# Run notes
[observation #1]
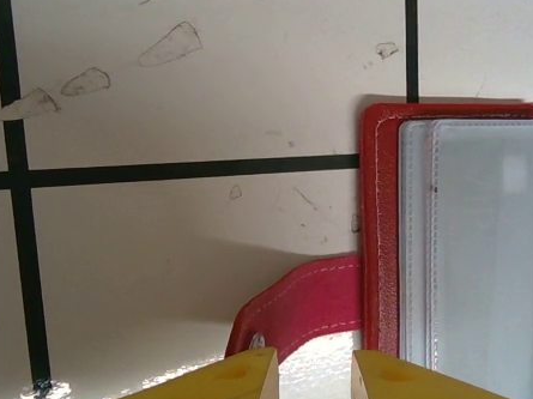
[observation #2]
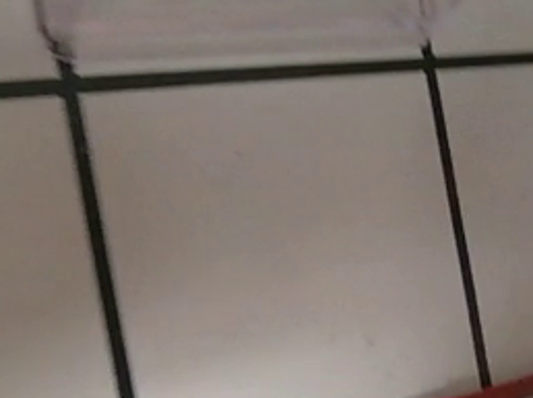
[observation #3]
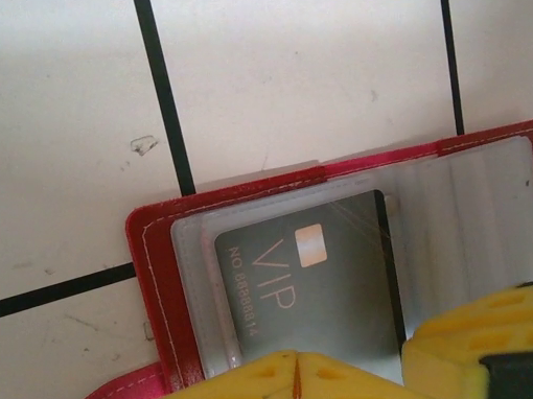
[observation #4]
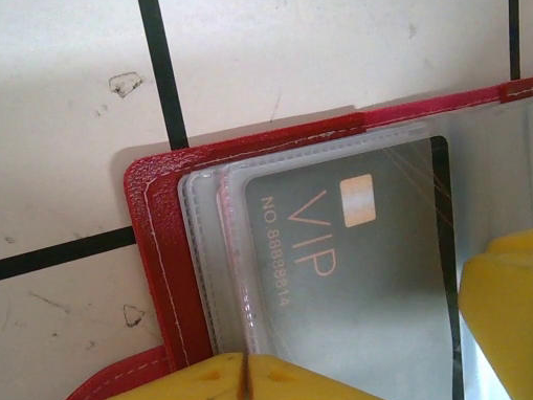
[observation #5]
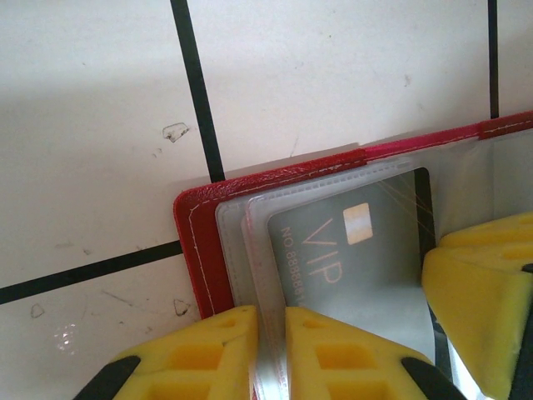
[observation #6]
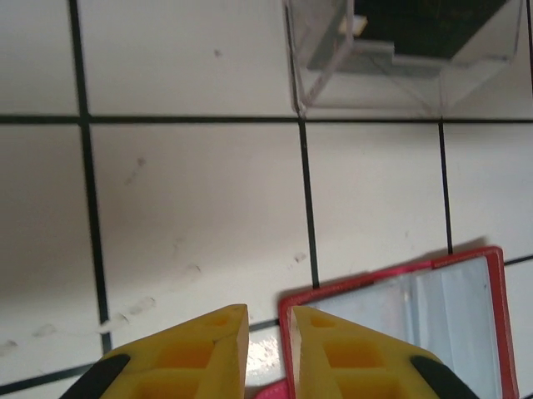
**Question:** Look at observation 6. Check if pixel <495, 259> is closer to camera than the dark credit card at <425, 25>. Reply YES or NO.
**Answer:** NO

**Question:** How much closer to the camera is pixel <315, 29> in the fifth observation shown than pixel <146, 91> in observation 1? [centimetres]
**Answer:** 2.3

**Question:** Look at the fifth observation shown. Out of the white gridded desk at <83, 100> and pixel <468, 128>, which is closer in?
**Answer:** white gridded desk at <83, 100>

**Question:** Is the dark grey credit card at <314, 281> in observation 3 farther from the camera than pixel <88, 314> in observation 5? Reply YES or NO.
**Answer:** YES

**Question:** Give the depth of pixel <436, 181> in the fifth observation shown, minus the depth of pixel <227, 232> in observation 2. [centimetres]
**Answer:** -7.9

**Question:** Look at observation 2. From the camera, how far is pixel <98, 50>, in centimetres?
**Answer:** 17.4

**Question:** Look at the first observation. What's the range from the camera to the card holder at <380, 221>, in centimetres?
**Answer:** 12.7

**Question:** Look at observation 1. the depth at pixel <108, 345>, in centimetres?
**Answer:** 11.7

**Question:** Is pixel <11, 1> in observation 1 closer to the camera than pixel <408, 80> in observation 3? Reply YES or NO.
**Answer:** YES

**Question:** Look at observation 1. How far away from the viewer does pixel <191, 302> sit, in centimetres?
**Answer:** 12.1

